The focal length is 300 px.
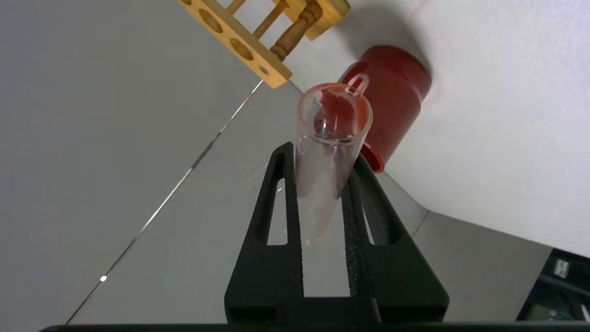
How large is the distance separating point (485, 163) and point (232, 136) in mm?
326

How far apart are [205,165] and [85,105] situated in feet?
0.55

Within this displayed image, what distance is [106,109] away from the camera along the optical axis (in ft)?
1.25

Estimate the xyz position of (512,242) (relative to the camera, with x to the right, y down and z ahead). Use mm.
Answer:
(540, 192, 720)

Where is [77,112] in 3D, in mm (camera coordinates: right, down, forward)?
(-270, -64, 371)

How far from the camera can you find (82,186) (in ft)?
1.25

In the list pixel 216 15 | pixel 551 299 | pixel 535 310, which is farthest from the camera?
pixel 535 310

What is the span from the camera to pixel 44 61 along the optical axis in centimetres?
35.5

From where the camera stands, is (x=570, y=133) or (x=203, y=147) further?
(x=203, y=147)

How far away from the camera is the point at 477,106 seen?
0.26 metres

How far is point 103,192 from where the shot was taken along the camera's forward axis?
39.1 cm

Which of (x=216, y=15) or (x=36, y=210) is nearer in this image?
(x=216, y=15)

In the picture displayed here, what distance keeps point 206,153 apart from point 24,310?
0.30 metres

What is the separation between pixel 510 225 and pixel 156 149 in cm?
50.1

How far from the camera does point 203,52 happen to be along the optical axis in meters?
0.42

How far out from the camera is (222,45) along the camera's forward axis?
1.392 feet

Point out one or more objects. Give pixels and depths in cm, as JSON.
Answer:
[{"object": "red tube", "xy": [393, 101], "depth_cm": 24.1}]

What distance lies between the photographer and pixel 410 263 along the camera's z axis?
0.245 feet
